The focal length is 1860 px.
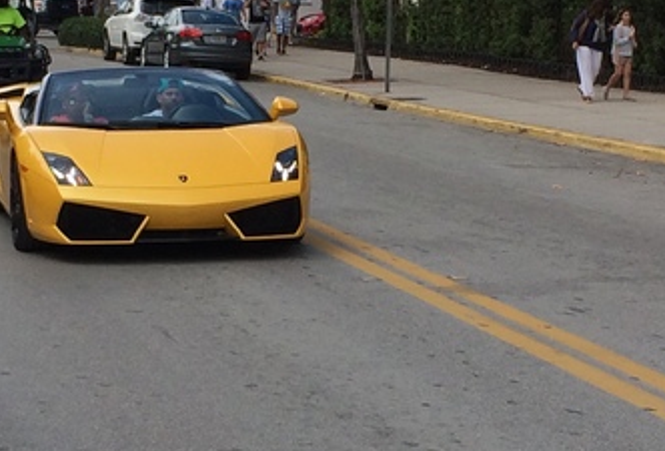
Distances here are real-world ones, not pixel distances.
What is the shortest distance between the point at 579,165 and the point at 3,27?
29.4ft

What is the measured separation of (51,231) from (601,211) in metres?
5.65

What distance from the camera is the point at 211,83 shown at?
13.0 m

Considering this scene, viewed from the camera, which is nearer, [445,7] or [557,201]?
[557,201]

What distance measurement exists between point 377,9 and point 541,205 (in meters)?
31.1

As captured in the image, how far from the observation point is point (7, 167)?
1278 centimetres

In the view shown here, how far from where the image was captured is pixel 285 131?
40.5 feet

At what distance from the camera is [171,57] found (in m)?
36.6

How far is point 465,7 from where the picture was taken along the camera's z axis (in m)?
39.5

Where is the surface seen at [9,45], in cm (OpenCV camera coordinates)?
(-439, -244, 2510)

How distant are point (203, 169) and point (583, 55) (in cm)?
1816

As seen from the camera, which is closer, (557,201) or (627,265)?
(627,265)

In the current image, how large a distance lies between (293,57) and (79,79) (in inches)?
1294

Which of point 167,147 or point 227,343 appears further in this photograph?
point 167,147

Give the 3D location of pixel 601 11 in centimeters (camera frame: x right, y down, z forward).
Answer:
(415, -330, 2861)

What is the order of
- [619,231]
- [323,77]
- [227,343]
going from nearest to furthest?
[227,343], [619,231], [323,77]

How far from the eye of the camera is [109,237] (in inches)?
451

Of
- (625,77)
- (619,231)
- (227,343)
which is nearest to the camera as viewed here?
(227,343)

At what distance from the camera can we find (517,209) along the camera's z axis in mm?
15470

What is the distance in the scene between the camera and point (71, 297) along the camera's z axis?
10.5 metres

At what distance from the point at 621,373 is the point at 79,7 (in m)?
57.1

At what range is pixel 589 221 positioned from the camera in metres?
14.7

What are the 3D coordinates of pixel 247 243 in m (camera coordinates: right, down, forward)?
(-0.57, 0.12, 12.54)
